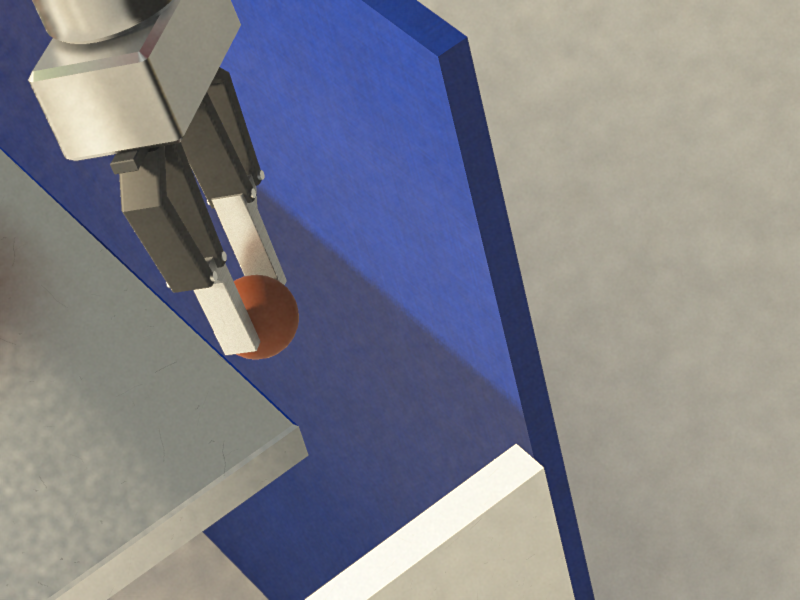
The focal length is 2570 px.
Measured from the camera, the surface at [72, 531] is 4.7 ft away.
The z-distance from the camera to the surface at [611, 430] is 8.3 ft.
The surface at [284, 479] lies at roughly 7.0 ft from the camera.
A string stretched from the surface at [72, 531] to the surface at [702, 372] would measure 4.0 ft.
